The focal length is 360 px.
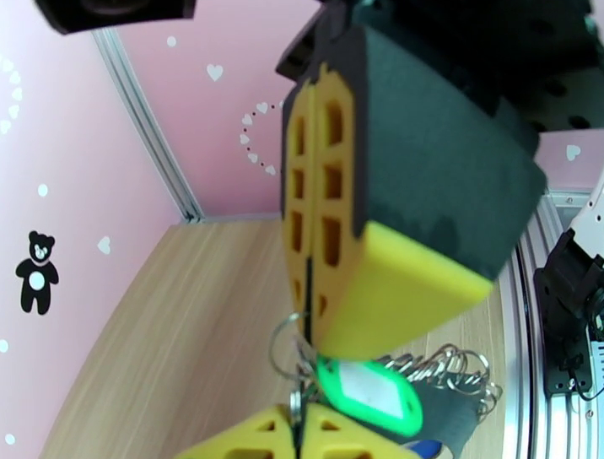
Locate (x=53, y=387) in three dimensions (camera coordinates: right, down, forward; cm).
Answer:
(-45.9, 28.5, 47.1)

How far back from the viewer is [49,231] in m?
0.521

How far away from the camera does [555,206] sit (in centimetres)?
51.4

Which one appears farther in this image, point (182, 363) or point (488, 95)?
point (182, 363)

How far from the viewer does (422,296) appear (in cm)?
6.2

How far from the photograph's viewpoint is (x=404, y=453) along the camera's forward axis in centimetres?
6.2

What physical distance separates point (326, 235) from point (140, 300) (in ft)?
2.190

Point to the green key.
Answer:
(369, 391)

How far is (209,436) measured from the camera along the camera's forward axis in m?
0.388

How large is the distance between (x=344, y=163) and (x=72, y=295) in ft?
2.225

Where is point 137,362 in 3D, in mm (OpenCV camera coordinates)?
(-276, 221, 517)

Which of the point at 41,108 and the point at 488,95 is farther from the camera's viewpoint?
the point at 41,108

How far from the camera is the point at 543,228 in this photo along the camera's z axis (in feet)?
1.599

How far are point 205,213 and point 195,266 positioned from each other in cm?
25.0

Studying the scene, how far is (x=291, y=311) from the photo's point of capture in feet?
1.693

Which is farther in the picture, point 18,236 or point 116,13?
point 18,236

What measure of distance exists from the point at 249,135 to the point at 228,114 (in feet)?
0.205

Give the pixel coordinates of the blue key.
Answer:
[428, 447]

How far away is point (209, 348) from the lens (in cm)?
50.4

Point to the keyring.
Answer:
[450, 421]
